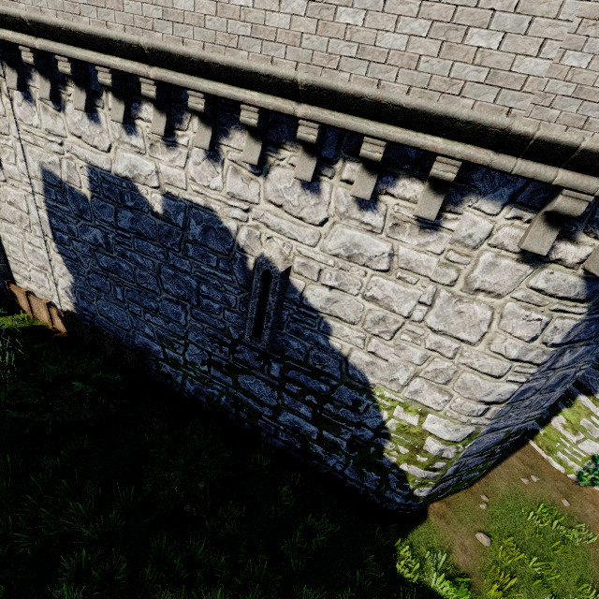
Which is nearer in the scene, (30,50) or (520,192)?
(520,192)

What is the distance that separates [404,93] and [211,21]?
9.50 feet

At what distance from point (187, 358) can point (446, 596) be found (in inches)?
321

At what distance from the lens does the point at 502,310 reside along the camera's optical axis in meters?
4.72

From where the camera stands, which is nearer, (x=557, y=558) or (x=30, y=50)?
(x=30, y=50)

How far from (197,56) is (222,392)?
24.5 feet

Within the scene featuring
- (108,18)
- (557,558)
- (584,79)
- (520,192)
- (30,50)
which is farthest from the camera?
(557,558)

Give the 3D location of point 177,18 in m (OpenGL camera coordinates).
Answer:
(-1.76, 4.05, -4.32)

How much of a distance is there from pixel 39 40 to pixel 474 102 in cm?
748

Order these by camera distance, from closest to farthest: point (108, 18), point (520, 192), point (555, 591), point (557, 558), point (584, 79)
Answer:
point (584, 79) → point (520, 192) → point (108, 18) → point (555, 591) → point (557, 558)

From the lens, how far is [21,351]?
371 inches

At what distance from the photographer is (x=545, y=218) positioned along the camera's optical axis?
3916 millimetres

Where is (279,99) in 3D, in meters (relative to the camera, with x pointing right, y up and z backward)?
(-0.29, 2.90, -4.34)

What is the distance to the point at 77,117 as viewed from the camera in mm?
6410

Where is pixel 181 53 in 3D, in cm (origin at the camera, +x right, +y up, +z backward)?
(-176, 366, -446)

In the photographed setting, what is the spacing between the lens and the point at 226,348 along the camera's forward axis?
7641 millimetres

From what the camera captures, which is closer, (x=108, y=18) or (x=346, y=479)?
(x=108, y=18)

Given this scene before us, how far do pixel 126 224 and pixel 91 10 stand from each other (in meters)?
3.77

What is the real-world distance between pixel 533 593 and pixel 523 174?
9.38 m

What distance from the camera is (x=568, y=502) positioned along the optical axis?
911cm

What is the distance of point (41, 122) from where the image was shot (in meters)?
6.86

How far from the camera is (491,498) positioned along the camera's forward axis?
28.5 feet

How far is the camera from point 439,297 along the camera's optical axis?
5020 millimetres
